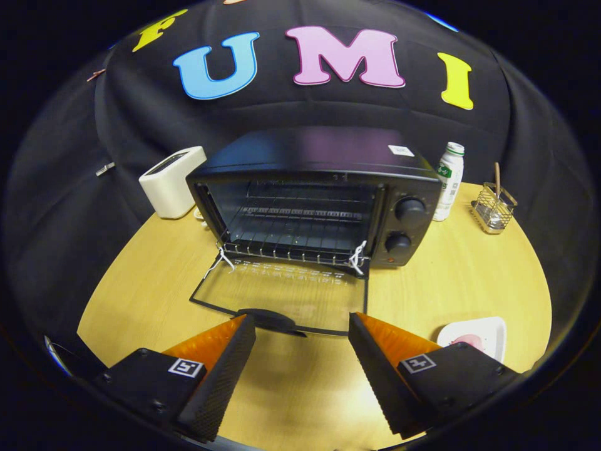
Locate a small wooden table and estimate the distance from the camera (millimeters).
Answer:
column 460, row 282, 266 mm
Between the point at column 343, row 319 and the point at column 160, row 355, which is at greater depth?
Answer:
The point at column 343, row 319
